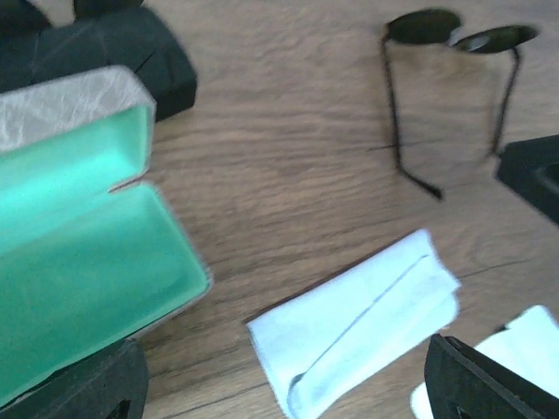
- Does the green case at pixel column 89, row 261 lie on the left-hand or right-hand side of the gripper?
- left
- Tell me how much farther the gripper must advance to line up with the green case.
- about 8.3 cm
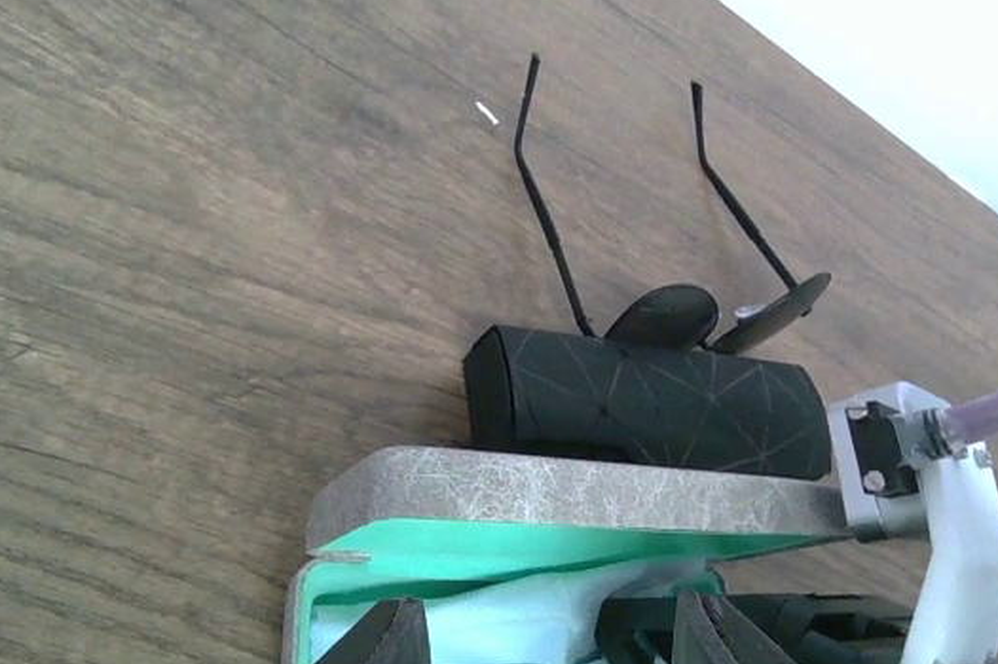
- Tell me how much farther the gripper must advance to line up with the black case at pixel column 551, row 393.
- about 15.5 cm
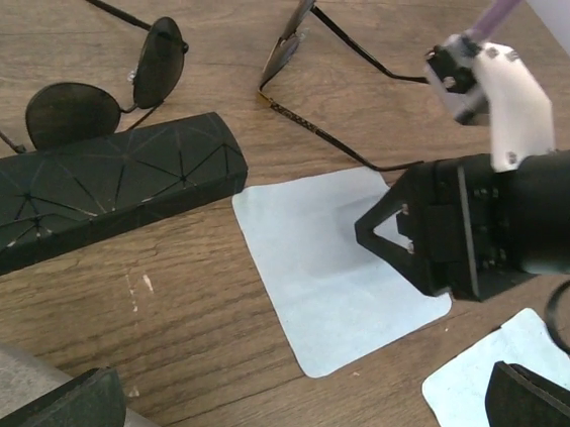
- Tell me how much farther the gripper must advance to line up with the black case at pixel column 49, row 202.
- about 12.8 cm
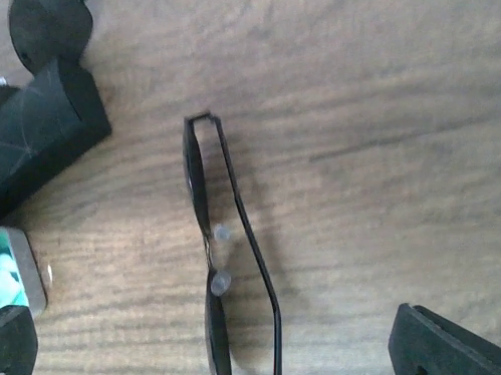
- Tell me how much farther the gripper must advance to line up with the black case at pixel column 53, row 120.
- about 16.0 cm
